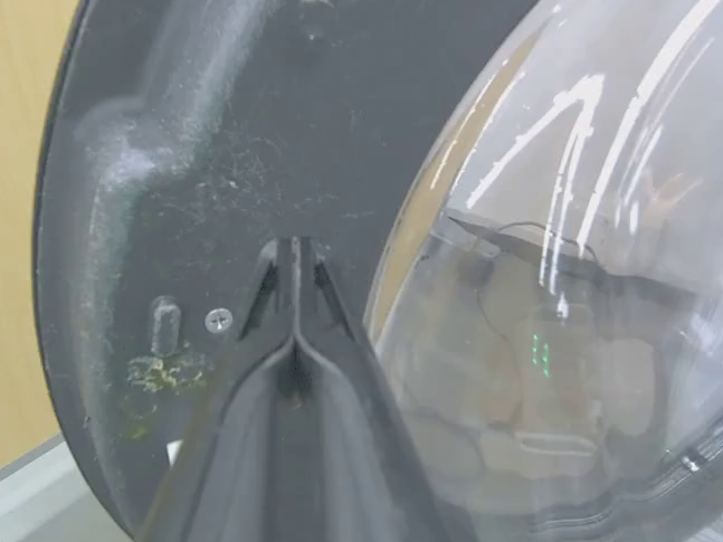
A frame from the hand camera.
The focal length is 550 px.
* **nearer item, the surface at (48, 528) vs the surface at (39, 1):** The surface at (39, 1)
* **nearer item, the surface at (28, 414) vs the surface at (17, 198):** The surface at (17, 198)
* **Distance (the surface at (28, 414), the surface at (48, 528)):** 15.0 cm
* **the surface at (39, 1) to the surface at (17, 198) straight line:** 20.9 cm
